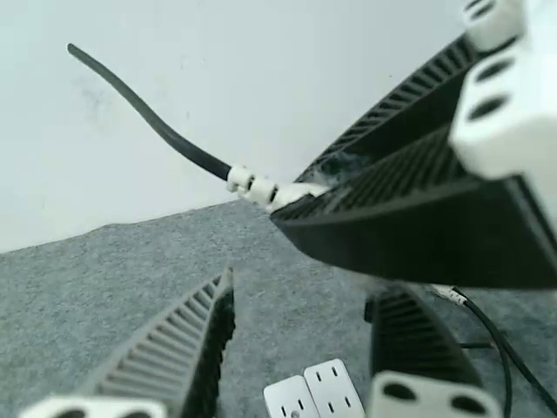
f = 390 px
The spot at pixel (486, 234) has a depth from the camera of 2 inches.
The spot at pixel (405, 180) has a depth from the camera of 3 inches.
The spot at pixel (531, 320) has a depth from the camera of 12 inches.
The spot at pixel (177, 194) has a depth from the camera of 20 inches.
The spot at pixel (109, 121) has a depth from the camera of 17 inches.
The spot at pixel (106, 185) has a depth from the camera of 18 inches.
